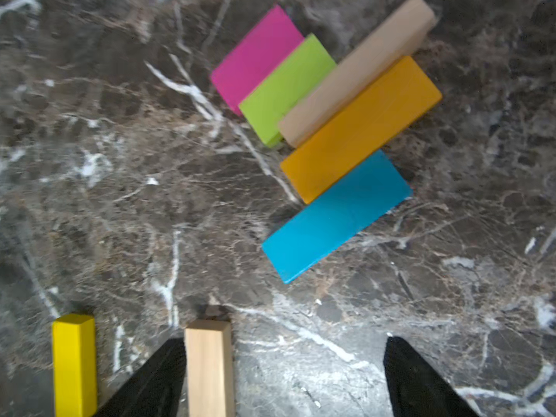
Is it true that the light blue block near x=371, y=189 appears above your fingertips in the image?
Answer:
yes
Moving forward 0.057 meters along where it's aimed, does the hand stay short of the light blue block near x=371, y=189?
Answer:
yes
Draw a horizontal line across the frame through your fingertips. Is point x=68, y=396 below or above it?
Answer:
below
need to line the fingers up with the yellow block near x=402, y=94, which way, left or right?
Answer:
right
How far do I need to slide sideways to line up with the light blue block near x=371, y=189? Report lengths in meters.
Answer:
right 0.050 meters
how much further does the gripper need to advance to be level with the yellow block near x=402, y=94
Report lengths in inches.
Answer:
approximately 3.6 inches
